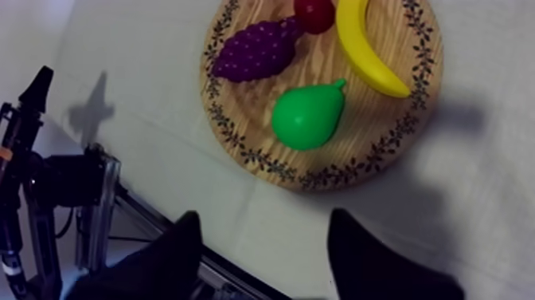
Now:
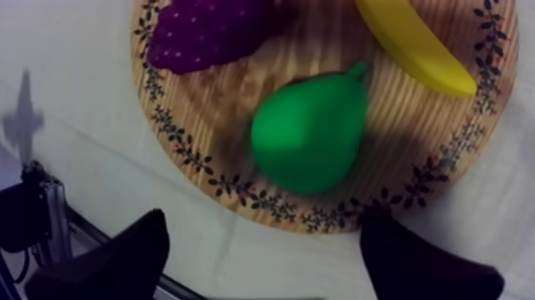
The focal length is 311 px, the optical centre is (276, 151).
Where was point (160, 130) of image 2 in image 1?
[212, 118]
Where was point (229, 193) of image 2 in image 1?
[253, 161]
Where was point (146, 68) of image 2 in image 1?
[209, 77]
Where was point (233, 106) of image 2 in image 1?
[264, 106]
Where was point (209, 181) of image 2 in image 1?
[241, 153]
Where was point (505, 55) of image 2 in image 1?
[433, 72]
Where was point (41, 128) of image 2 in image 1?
[110, 117]
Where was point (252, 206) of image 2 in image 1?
[267, 170]
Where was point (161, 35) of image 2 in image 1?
[224, 53]
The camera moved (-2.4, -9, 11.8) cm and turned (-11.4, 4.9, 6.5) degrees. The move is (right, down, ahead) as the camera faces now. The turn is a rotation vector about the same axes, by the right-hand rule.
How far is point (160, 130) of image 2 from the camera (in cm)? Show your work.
Same point in image 1: (212, 118)
Lens distortion: too large to triangulate
Estimated depth ≈ 25.8 cm
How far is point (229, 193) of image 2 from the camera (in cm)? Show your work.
Same point in image 1: (253, 161)
Lens distortion: small
With the camera's turn undone = (253, 161) rotated by (11.4, -4.9, -6.5) degrees = (223, 103)
Parallax in y = 103 − 193 = -90 px
Pixels from centre = 103 − 151 = -48 px
Depth = (focal length × move down − pixels from centre × move ahead) / parallax = (311 × (-9) − (-48) × 11.8) / (-90) = (-2799 − (-566.4)) / (-90) = -2232.6 / (-90) = 24.8 cm
